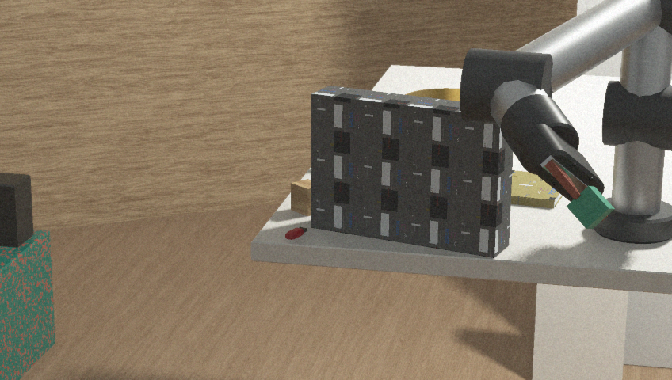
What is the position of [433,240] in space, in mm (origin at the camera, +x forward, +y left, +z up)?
(2106, -134, -69)

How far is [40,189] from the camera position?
189.50 inches

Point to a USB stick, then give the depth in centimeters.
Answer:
[295, 233], 213.8 centimeters

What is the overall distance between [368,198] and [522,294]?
2.29 metres

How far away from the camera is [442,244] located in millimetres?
2101

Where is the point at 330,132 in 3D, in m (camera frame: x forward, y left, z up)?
(2.132, 0.007, 0.080)

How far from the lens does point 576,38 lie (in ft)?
6.36

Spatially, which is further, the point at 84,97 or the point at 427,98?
the point at 84,97

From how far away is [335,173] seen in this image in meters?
2.15

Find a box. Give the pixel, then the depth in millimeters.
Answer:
(408, 172), 2095 millimeters

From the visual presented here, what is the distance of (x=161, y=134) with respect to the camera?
4916 millimetres

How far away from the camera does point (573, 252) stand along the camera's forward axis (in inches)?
82.50

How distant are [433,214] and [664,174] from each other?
54.1 centimetres

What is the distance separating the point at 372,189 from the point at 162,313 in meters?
2.16

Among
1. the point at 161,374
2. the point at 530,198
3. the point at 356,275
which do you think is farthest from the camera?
the point at 356,275

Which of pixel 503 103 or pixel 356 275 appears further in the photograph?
pixel 356 275

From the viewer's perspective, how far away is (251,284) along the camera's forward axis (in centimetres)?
440.9

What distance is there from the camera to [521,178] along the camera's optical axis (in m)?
2.39

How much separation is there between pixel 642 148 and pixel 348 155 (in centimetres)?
40.7
